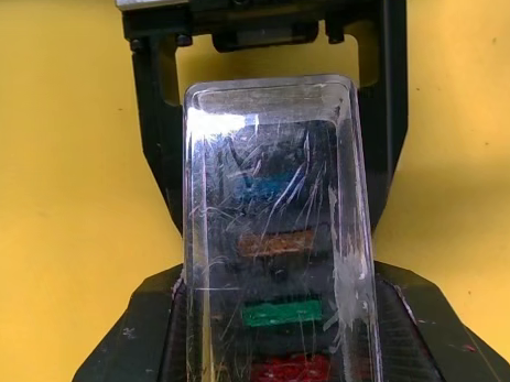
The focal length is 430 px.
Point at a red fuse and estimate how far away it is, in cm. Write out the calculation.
Pixel: (297, 370)
Edge pixels: (251, 373), (330, 367)
Size in pixels = sqrt((330 - 251)**2 + (373 - 367)**2) = 79 px
Actual size ~ 1.7 cm
Distance from the camera = focal length * actual size / size in pixels = 430 * 1.7 / 79 = 9.3 cm
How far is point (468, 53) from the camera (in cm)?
14.4
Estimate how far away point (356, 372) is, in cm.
8.8
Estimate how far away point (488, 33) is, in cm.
14.4
